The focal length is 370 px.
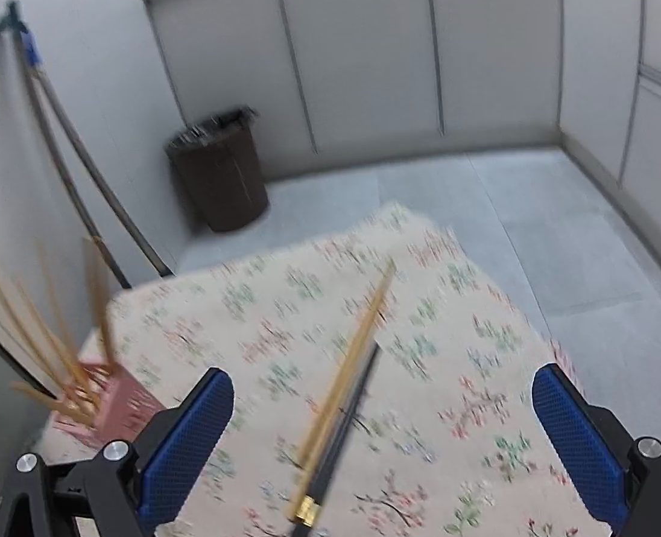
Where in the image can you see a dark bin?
(218,170)

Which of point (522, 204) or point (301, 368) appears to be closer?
point (301, 368)

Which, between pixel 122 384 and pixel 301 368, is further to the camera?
pixel 301 368

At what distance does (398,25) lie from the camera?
853 millimetres

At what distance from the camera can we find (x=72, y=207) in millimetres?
622

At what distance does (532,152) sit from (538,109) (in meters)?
0.151

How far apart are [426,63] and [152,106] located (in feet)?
2.608

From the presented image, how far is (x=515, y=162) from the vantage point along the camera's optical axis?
1.028 meters

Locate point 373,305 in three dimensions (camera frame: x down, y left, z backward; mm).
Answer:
(39, -44, -384)

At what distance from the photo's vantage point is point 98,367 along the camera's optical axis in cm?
29.3

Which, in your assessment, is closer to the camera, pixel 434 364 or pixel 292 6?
pixel 434 364

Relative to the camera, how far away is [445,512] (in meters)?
0.223

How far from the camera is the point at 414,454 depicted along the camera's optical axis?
26.3 cm

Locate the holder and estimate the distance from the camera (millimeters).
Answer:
[107, 400], 250 millimeters

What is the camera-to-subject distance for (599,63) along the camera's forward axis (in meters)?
0.650

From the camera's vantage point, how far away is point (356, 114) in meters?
1.056

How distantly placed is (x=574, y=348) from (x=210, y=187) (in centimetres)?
94.1

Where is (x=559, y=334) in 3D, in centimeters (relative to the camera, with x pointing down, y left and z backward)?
(12.4, -41.6, -58.1)

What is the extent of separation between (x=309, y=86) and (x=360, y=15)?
0.258 meters
